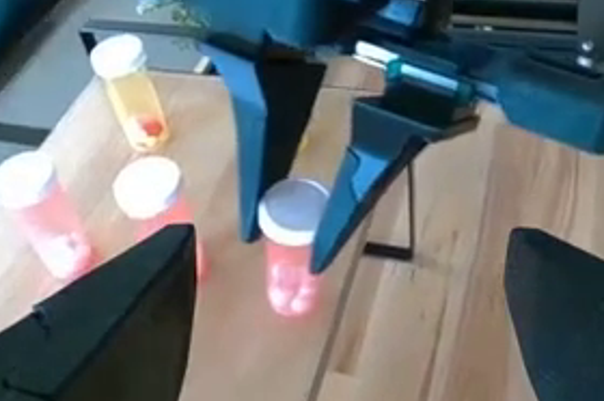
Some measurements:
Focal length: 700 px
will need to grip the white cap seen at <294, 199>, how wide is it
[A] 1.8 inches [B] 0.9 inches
B
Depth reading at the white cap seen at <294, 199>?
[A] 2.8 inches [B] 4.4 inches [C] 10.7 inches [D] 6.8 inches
C
